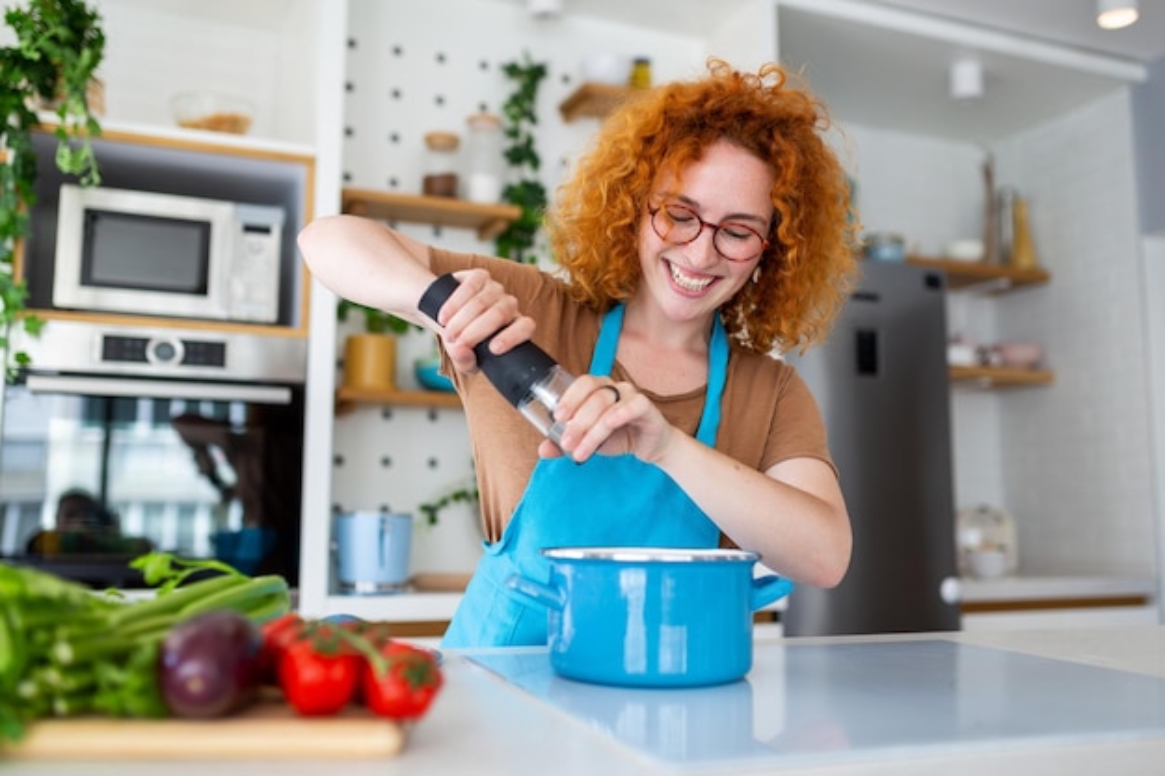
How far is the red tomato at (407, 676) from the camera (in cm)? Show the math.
Opposite edges: (360, 681), (444, 681)
Actual span: about 5.7 cm
Apparent span = 444 - 360 = 84 px
Focal length: about 1090 px
Depth = focal length * actual span / apparent span = 1090 * 5.7 / 84 = 74.0 cm
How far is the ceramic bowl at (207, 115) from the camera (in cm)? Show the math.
Opposite edges: (171, 106), (253, 116)
Actual span: about 21.1 cm
Apparent span = sqrt((253 - 171)^2 + (116 - 106)^2) = 83 px
Depth = focal length * actual span / apparent span = 1090 * 21.1 / 83 = 277.1 cm
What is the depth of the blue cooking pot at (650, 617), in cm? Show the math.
Opposite edges: (511, 588), (792, 588)
Actual span: about 25.6 cm
Apparent span = 792 - 511 = 281 px
Depth = focal length * actual span / apparent span = 1090 * 25.6 / 281 = 99.3 cm
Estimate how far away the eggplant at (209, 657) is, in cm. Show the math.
Opposite edges: (213, 610), (212, 718)
Actual span: about 7.1 cm
Apparent span = sqrt((213 - 212)^2 + (718 - 610)^2) = 108 px
Depth = focal length * actual span / apparent span = 1090 * 7.1 / 108 = 71.7 cm
